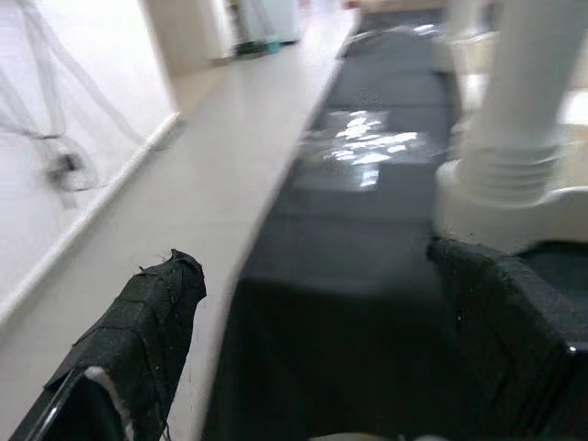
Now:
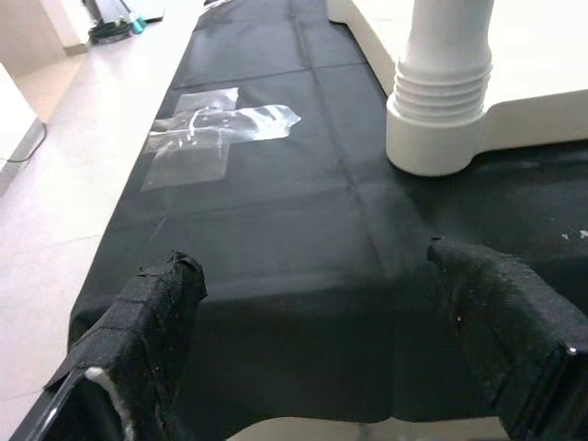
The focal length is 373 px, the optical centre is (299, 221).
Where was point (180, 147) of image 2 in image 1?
[328, 157]
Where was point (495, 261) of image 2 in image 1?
on the gripper
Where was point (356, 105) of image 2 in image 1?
hidden
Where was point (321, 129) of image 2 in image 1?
hidden
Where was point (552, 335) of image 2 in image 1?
on the gripper
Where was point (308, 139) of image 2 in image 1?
hidden
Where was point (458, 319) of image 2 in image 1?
on the gripper
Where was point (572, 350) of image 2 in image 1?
on the gripper
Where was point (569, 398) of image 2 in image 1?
on the gripper
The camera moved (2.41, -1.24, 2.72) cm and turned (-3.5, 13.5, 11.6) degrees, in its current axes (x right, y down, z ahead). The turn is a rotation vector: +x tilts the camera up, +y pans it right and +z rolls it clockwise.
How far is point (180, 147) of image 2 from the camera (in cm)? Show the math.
In image 1: (328, 157)
Lens distortion: small
Corrected for the turn = (328, 157) rotated by (3.5, -13.5, -11.6) degrees = (224, 137)
Parallax in x = 224 − 180 = 44 px
Pixels from centre = 224 − 299 = -75 px
Depth = (focal length × move right − pixels from centre × move ahead) ÷ parallax = (373 × 2.41 − (-75) × 2.72) ÷ 44 = (898.93 − (-204)) ÷ 44 = 1102.93 ÷ 44 = 25.1 cm
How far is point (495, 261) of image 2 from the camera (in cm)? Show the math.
In image 1: it moves with the camera, so can't triangulate
Depth ≈ 8.1 cm
